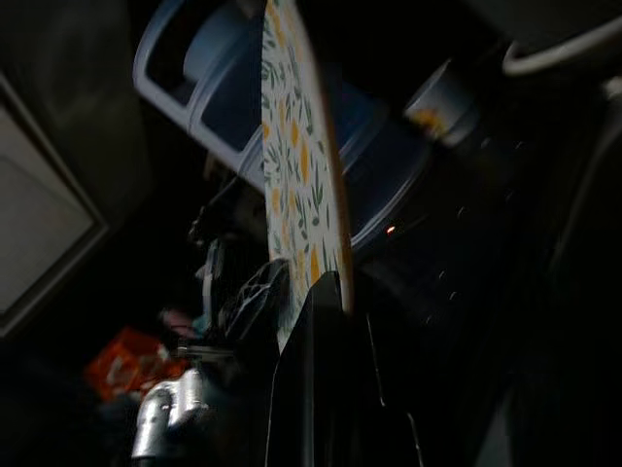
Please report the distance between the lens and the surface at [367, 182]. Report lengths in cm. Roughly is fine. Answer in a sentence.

Relative to the camera, the surface at [367, 182] sits at a depth of 56 centimeters.

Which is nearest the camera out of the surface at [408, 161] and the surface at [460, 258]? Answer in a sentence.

Looking at the surface at [408, 161] and the surface at [460, 258], the camera sits closer to the surface at [460, 258].

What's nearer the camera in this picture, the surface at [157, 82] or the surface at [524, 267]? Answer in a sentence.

Between the surface at [157, 82] and the surface at [524, 267], the lens is nearest to the surface at [524, 267].

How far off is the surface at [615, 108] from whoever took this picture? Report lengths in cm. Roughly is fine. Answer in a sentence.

The distance from the camera to the surface at [615, 108] is 33 centimeters.

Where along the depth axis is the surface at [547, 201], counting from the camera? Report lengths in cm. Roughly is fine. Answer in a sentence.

Along the camera's viewing axis, the surface at [547, 201] is 30 centimeters out.

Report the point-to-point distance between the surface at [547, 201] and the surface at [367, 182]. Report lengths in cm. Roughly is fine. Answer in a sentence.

The Euclidean distance from the surface at [547, 201] to the surface at [367, 182] measures 28 centimeters.

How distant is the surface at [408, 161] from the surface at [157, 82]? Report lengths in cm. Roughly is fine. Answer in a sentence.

The surface at [157, 82] and the surface at [408, 161] are 38 centimeters apart.

